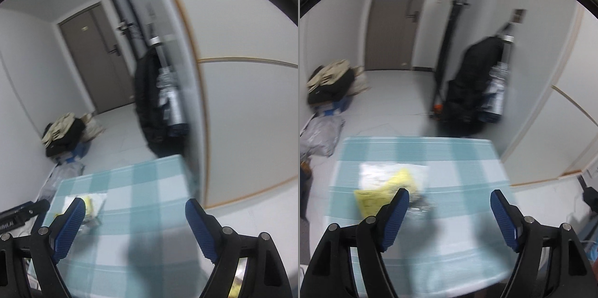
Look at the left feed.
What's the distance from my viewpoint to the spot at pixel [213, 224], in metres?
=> ~0.075m
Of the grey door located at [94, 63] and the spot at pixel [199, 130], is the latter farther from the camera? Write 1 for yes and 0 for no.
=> 0
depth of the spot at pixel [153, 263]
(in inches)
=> ~8.4in
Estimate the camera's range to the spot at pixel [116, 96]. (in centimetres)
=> ~249.1cm
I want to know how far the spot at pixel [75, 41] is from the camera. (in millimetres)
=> ~1801mm
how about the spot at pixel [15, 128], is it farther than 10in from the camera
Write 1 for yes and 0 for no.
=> 1
